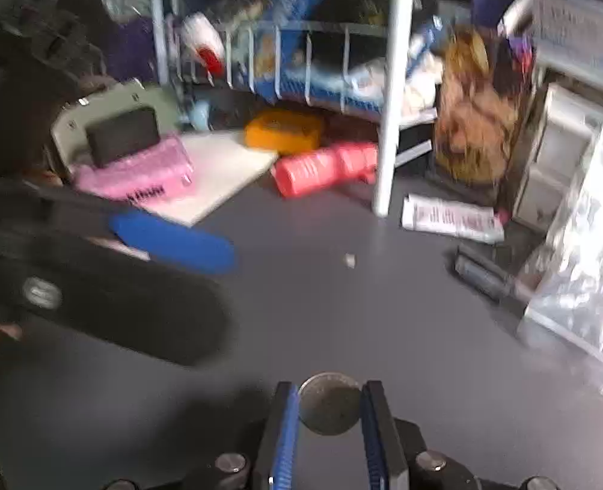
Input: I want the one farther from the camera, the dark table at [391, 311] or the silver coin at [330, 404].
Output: dark table
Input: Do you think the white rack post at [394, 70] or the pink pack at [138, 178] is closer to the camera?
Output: white rack post
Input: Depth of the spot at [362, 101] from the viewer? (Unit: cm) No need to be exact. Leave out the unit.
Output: 28
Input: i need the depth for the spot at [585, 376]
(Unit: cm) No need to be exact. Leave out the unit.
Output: 16
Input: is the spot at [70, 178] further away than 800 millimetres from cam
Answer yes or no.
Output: No.
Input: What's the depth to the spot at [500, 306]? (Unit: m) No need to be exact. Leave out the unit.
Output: 0.21
